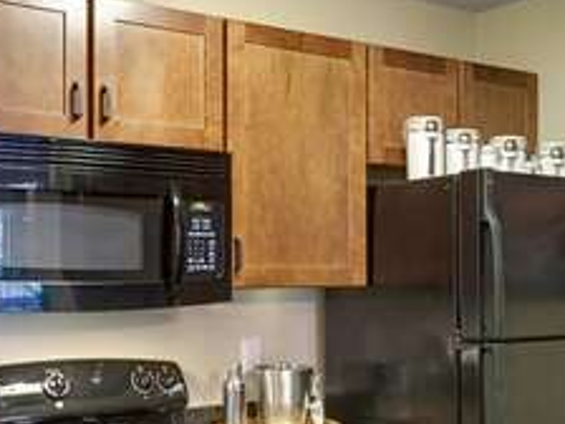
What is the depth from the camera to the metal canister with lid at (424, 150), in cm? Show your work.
Edge pixels: (424, 114), (424, 178)
Actual size parallel to the image plane: about 20.8 cm
Size in pixels = 178 - 114 = 64 px
Focal length: about 950 px
Distance = focal length * actual size / size in pixels = 950 * 20.8 / 64 = 308.8 cm
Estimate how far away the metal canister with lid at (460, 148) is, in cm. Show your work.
Edge pixels: (457, 127), (457, 173)
Actual size parallel to the image plane: about 15.0 cm
Size in pixels = 173 - 127 = 46 px
Distance = focal length * actual size / size in pixels = 950 * 15.0 / 46 = 309.8 cm
